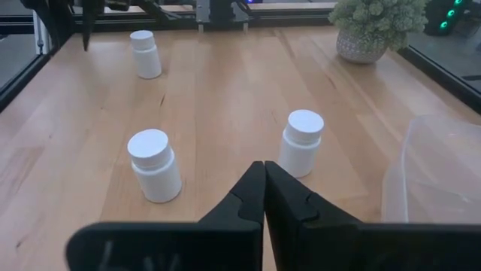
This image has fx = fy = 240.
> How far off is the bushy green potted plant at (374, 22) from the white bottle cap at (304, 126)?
around 0.283m
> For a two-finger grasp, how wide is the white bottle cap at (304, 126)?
around 0.033m
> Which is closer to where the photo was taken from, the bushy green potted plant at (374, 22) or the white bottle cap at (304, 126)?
the white bottle cap
